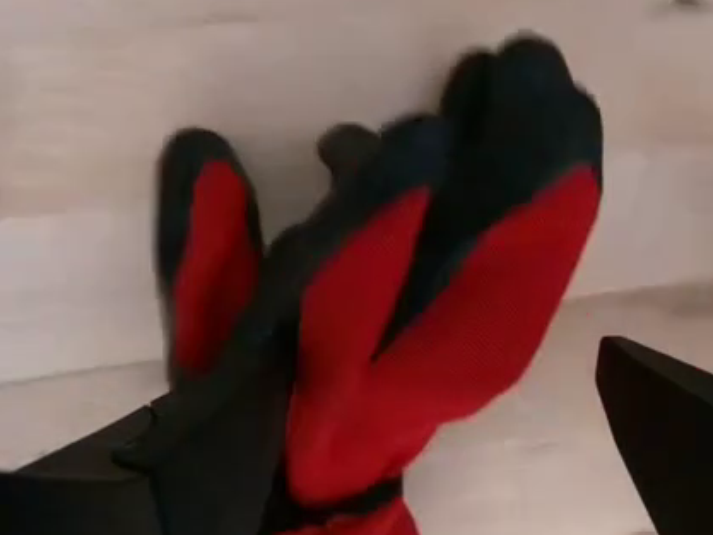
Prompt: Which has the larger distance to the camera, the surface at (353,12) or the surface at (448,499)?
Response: The surface at (448,499)

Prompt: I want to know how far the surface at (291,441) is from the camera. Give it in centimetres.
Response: 11.5 centimetres

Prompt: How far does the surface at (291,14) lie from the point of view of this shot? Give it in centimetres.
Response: 16.0 centimetres

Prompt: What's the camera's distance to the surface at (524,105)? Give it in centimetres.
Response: 11.5 centimetres

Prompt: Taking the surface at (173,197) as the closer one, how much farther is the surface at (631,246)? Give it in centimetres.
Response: 4.2 centimetres

